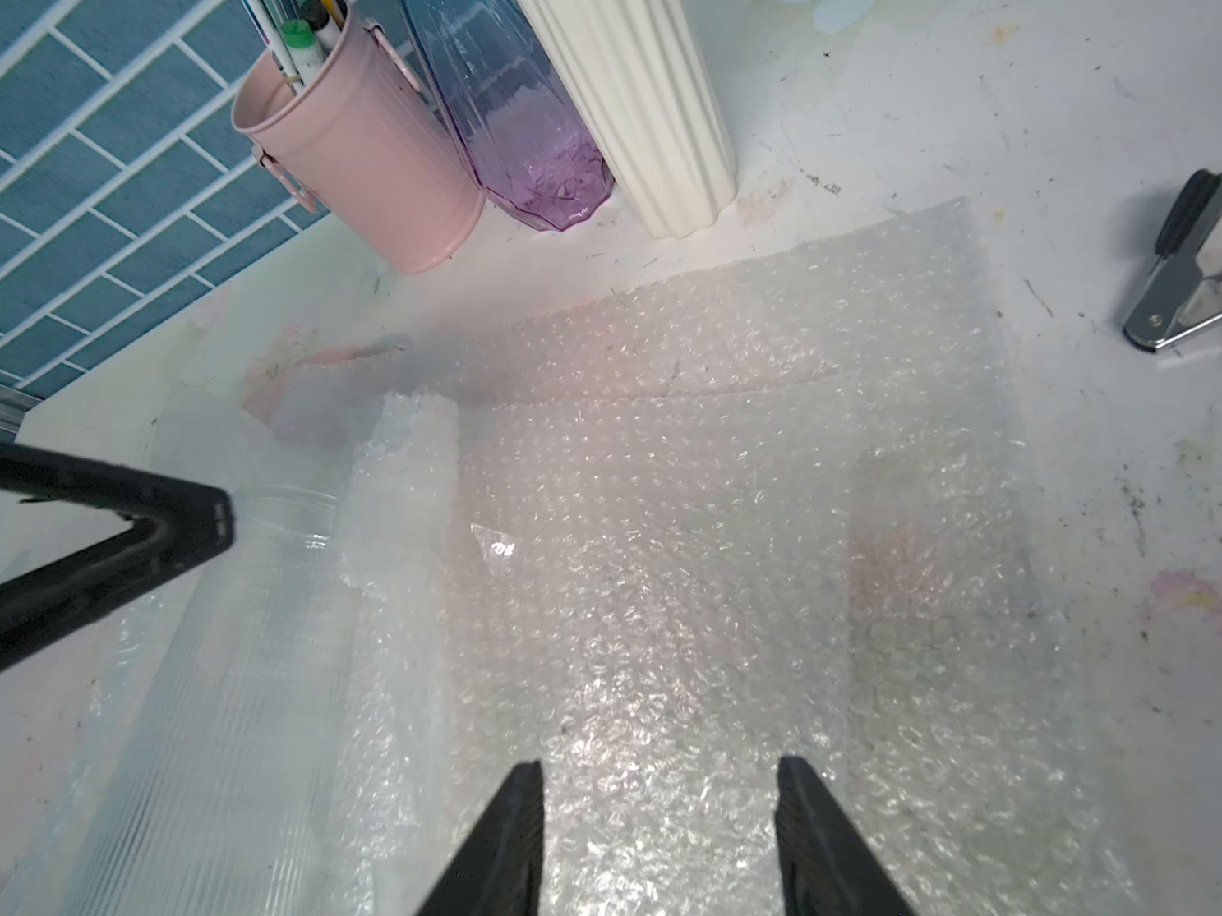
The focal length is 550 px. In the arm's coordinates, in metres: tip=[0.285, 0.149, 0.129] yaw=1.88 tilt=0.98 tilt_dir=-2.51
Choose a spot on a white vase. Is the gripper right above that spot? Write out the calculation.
White vase: pixel (601, 4)
Where the gripper would land: (790, 765)
Gap right in the picture ~ -0.021 m
Gap up in the picture ~ 0.238 m
Picture right, in the arm's axes = (cos(yaw), sin(yaw)) = (cos(1.88), sin(1.88)) = (-0.304, 0.953)
Picture up, in the arm's axes = (-sin(yaw), cos(yaw)) = (-0.953, -0.304)
Move = gap right * picture right + gap up * picture up = -0.021 * (-0.304, 0.953) + 0.238 * (-0.953, -0.304) = (-0.220, -0.092) m
Goal = tip + move = (0.285, 0.149) + (-0.220, -0.092) = (0.065, 0.057) m
Length of the move = sqrt((-0.220)**2 + (-0.092)**2) = 0.238 m
Lined up (within 0.02 m)? 0.238 >= 0.02, so no
